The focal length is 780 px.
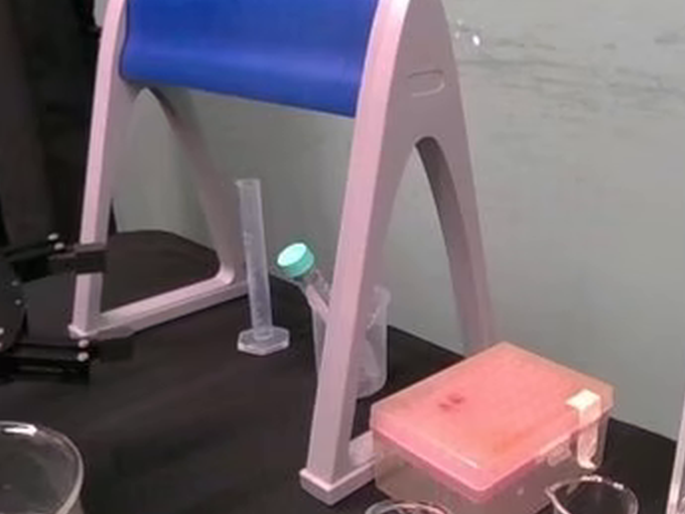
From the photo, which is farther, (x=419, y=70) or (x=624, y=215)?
(x=624, y=215)

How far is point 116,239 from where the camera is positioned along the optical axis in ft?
2.856

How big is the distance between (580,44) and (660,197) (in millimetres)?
162

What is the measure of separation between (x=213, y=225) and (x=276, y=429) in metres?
0.244

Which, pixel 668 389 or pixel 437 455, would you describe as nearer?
pixel 437 455

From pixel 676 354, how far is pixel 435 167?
0.428m

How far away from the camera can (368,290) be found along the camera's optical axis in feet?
1.363

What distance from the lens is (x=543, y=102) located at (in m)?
0.783

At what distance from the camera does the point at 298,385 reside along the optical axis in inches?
21.99

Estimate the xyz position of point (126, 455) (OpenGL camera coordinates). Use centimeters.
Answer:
(-13.5, -12.4, -48.8)

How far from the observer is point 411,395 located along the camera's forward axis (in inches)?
17.19

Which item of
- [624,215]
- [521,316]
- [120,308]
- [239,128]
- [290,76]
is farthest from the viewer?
[239,128]

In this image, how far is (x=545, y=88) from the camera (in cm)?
77.7

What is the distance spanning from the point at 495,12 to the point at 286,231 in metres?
0.509

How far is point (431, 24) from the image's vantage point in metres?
0.398

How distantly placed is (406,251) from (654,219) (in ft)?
1.080

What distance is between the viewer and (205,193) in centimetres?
67.5

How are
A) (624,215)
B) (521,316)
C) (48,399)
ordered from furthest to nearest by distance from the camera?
(521,316) > (624,215) > (48,399)

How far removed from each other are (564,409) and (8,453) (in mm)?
275

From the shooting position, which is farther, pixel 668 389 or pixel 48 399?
pixel 668 389

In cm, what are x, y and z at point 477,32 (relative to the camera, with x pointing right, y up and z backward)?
(14.1, 23.4, -82.1)

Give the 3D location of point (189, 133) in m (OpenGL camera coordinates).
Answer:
(-0.122, 0.098, -0.639)

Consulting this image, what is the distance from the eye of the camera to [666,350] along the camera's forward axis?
748 millimetres
